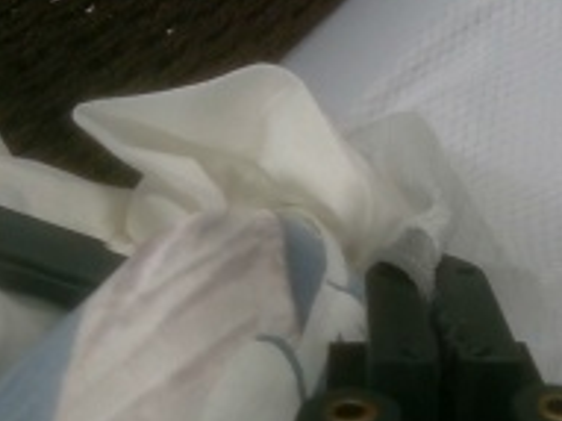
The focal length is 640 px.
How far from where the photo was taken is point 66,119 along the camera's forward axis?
276 millimetres

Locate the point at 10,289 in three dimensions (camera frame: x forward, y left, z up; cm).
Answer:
(14.2, 5.6, -1.7)

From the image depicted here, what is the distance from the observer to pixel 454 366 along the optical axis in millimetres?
77

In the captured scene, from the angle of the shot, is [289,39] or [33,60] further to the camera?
[289,39]

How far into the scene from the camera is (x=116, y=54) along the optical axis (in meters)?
0.279

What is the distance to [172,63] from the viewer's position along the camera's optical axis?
0.299 m

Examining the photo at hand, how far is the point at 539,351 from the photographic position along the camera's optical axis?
0.224 metres

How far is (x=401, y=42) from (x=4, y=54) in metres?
0.184

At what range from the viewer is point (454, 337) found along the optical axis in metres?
0.081

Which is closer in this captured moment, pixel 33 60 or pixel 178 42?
pixel 33 60

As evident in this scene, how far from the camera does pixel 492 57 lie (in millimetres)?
311

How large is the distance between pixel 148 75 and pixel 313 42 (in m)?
0.097

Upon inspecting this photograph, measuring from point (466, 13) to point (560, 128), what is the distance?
0.090 m

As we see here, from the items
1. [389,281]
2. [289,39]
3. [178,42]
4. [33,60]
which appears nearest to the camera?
[389,281]

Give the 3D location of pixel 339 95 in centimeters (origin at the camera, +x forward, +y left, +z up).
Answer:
(32.1, -3.0, 5.6)

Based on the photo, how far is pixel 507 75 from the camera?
0.991 feet

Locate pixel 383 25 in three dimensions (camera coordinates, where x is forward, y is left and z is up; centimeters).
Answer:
(34.2, -5.5, 9.7)

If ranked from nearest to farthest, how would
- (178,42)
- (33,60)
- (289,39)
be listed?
(33,60), (178,42), (289,39)

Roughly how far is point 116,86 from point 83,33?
27 millimetres

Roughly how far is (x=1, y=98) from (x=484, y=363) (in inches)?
8.98

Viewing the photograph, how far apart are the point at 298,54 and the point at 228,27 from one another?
1.87 inches

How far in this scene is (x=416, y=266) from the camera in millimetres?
111
